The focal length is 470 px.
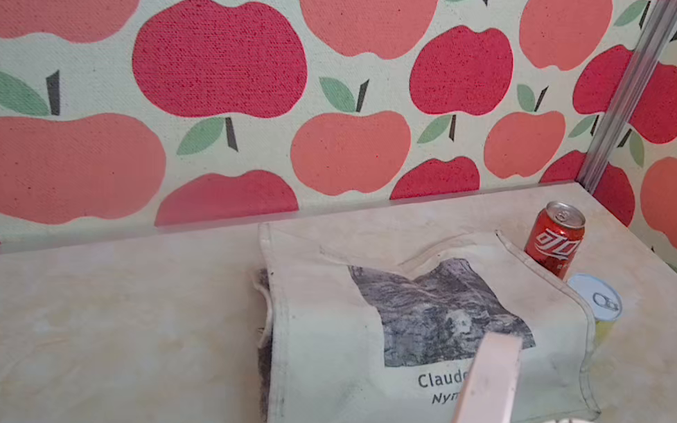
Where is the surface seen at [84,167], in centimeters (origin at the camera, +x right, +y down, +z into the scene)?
(-27.7, -4.5, 60.5)

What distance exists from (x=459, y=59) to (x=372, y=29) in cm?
15.0

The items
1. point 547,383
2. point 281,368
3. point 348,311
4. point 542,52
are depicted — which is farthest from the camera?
point 542,52

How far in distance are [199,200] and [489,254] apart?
393 millimetres

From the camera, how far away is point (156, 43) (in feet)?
1.831

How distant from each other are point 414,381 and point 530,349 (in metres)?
0.131

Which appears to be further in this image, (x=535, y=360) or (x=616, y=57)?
(x=616, y=57)

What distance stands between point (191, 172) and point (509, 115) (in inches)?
20.00

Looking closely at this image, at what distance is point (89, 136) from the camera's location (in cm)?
58.9

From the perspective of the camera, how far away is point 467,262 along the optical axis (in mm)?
581

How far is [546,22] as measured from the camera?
698 mm

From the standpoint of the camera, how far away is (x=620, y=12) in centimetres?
72.9

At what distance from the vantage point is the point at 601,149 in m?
0.872

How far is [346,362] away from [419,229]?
33.3 centimetres

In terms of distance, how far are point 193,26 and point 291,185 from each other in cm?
23.0

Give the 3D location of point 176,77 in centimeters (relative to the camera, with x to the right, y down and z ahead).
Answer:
(-17.4, -14.1, 58.2)

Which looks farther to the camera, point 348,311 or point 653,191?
point 653,191

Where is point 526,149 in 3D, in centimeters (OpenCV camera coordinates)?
(35.7, -11.0, 83.2)

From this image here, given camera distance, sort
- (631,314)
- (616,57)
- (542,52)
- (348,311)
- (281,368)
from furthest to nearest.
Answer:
(616,57), (542,52), (631,314), (348,311), (281,368)

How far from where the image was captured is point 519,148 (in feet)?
2.713

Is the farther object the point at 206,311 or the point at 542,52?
the point at 542,52

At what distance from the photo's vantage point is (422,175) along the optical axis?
0.782 meters

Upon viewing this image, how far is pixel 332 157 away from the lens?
706mm
